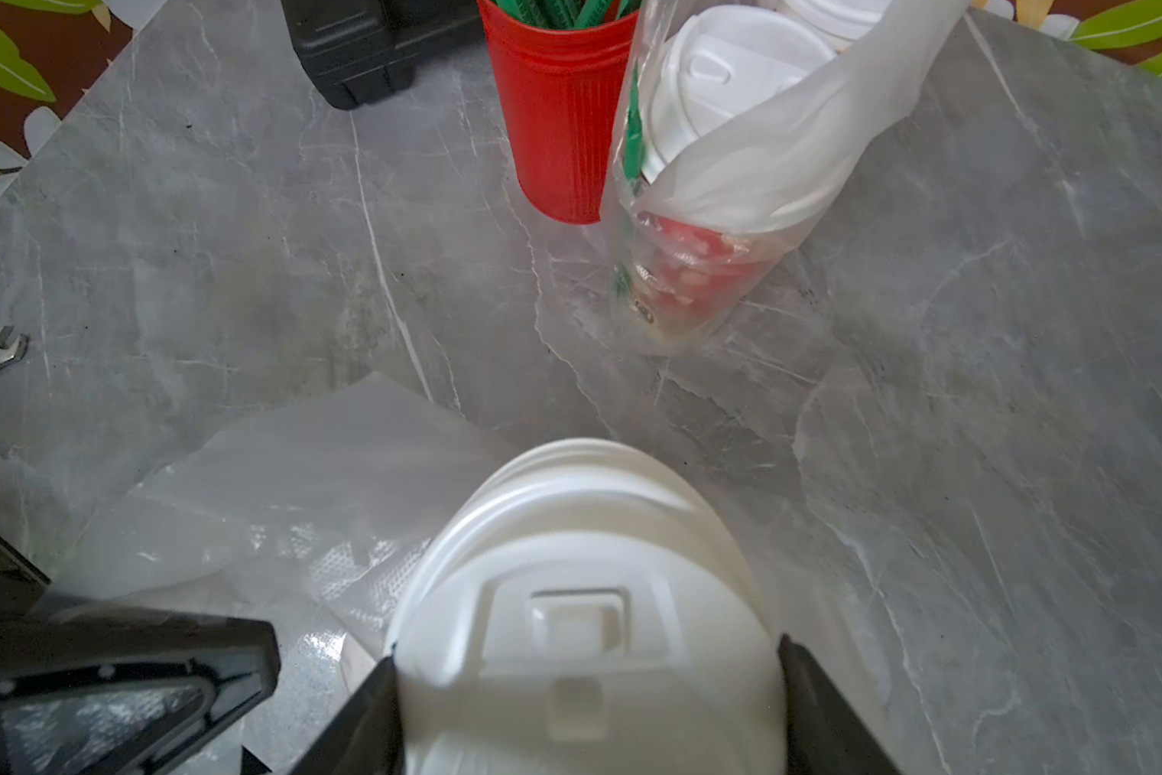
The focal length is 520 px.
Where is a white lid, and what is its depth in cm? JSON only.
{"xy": [585, 656], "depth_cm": 8.2}
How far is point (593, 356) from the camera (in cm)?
36.5
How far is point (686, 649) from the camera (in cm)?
8.3
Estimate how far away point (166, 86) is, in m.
0.445
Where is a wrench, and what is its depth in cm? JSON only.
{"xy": [4, 346], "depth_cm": 39.6}
